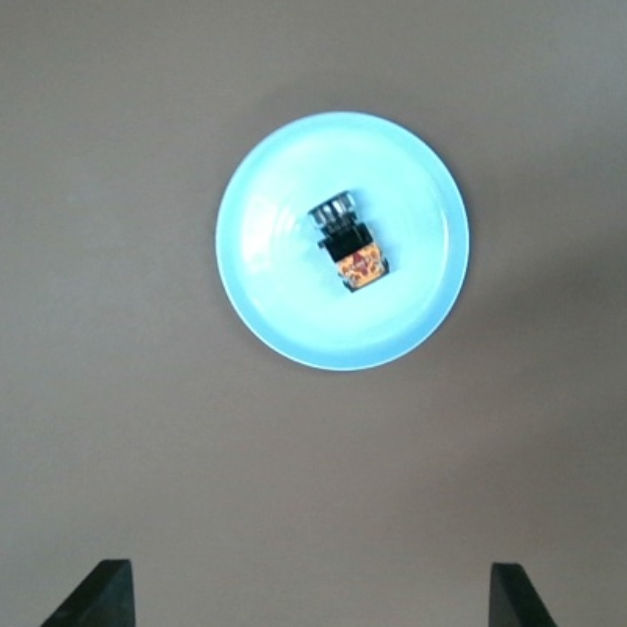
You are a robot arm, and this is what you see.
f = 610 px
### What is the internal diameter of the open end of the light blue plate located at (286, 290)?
173 mm

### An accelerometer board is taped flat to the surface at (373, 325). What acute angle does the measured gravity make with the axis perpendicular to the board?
5°

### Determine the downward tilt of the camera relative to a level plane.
81°

